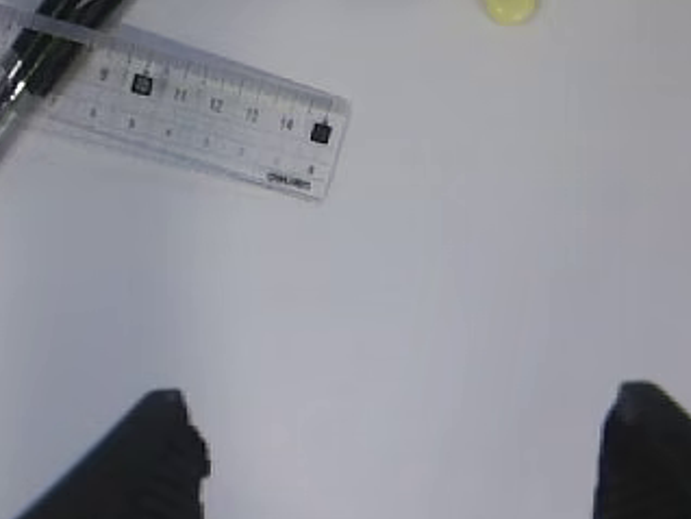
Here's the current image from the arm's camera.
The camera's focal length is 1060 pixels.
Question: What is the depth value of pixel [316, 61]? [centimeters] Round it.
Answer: 29

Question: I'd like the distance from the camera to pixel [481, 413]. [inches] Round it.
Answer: 12

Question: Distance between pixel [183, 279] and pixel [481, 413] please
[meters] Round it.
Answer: 0.09

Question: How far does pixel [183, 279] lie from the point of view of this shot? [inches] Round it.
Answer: 12

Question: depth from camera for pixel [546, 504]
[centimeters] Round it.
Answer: 32

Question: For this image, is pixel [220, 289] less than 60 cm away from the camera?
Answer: yes

